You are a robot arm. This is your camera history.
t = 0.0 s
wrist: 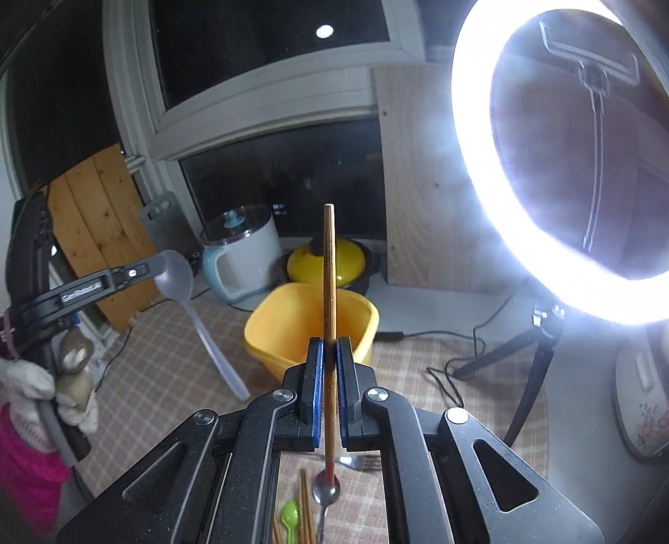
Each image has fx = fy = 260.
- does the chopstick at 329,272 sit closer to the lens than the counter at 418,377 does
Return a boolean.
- True
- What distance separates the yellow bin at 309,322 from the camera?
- 35.8 cm
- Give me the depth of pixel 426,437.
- 6.5 cm
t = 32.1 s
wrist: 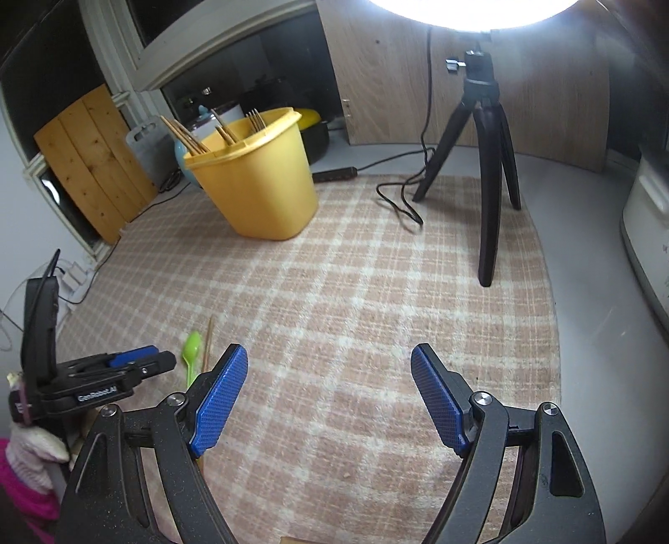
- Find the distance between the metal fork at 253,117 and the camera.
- 28.6 cm
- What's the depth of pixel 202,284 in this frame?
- 31.3 cm
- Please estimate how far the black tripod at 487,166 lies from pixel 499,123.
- 4.2 cm
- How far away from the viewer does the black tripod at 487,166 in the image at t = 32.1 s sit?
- 16.7 cm
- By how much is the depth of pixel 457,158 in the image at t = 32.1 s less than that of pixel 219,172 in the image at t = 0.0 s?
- 25.5 cm
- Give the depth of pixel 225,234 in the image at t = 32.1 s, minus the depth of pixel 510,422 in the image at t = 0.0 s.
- 12.2 cm
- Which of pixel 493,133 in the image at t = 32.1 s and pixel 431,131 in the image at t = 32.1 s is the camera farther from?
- Pixel 431,131 in the image at t = 32.1 s
